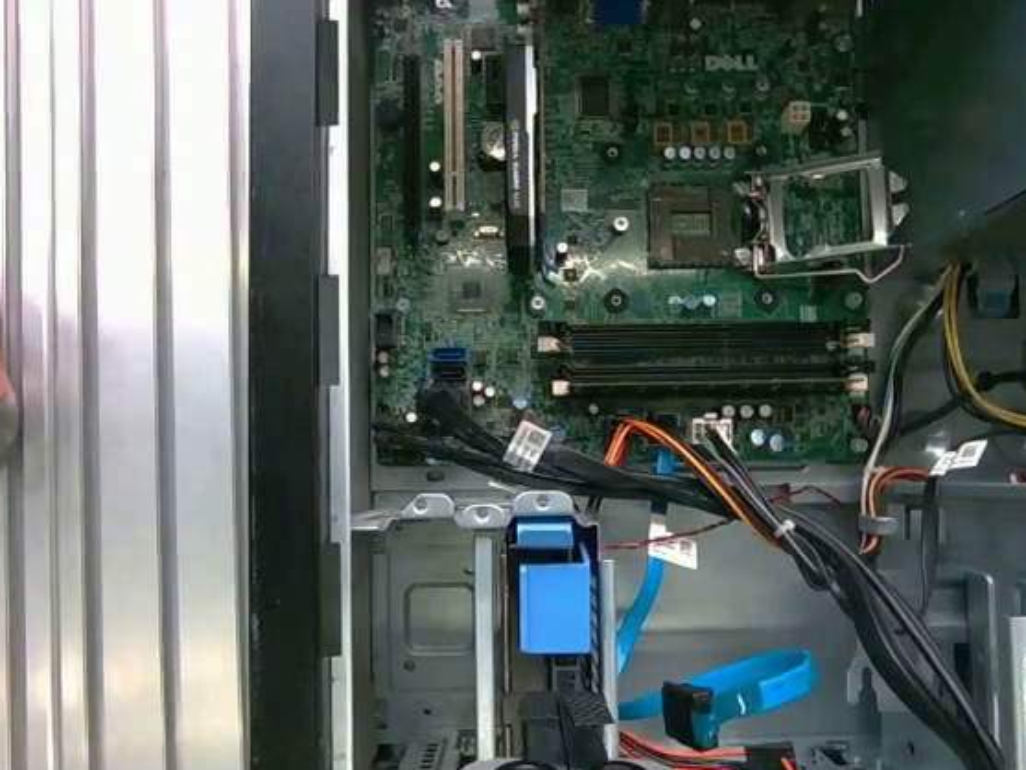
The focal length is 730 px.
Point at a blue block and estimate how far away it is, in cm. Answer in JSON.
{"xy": [555, 588], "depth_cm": 21.6}
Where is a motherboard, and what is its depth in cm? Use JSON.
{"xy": [579, 146], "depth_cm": 36.6}
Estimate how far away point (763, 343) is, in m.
0.353
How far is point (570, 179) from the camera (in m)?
0.365
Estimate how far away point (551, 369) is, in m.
0.343
